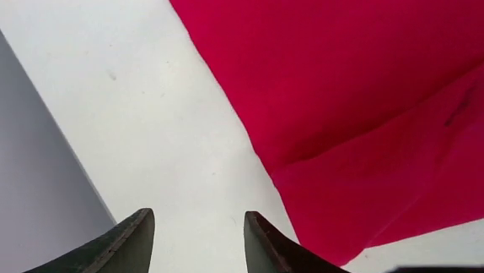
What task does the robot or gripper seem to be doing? Handling or folding cloth
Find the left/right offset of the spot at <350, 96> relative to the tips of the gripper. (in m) right by 0.087 m
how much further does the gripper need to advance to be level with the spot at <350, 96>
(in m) ~0.078 m
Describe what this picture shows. A piece of red fabric with a folded-over part lies on a pale flat surface, with dark gripper fingers at the bottom edge and a grey area at the left.
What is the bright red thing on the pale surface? It is a piece of red cloth, possibly a garment or a towel.
